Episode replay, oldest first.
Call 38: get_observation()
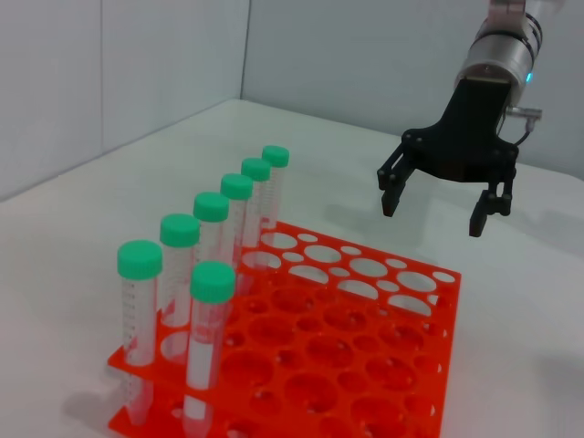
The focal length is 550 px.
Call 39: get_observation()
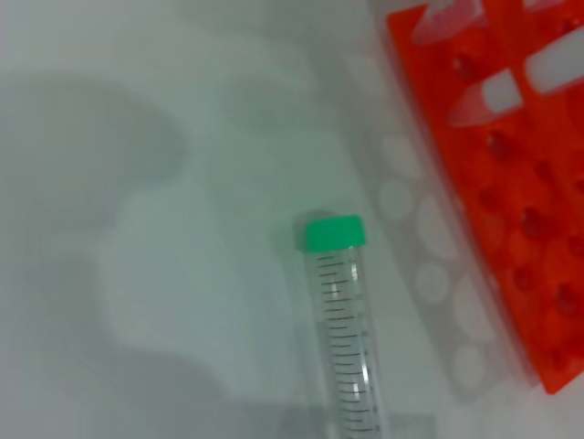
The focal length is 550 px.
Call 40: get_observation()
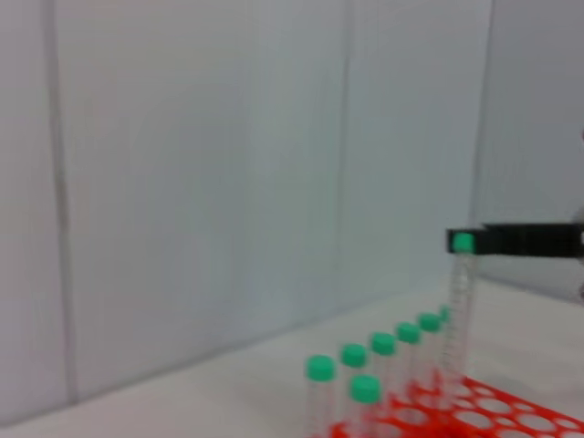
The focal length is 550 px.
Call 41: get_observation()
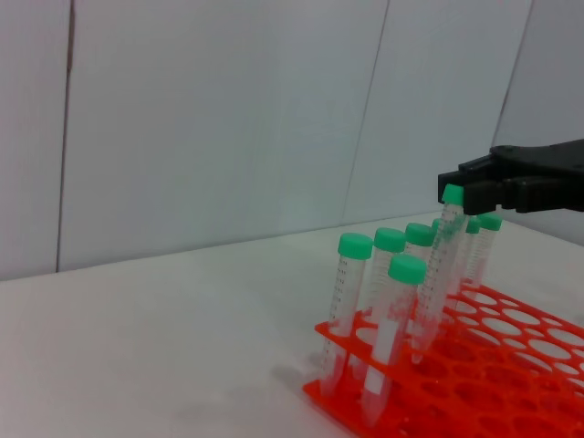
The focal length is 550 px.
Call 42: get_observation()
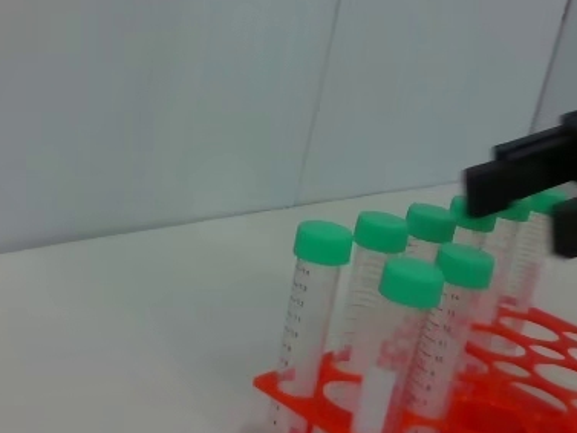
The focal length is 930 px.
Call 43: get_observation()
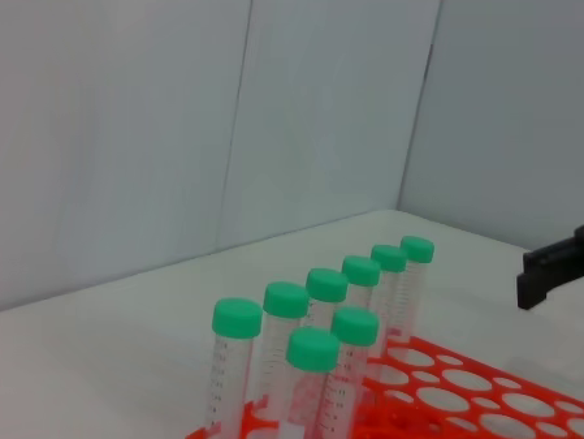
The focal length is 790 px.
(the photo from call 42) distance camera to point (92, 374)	0.447 meters
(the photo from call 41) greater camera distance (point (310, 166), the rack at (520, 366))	Point (310, 166)
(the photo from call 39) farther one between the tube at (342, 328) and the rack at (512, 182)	The rack
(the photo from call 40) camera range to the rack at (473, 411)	0.470 meters
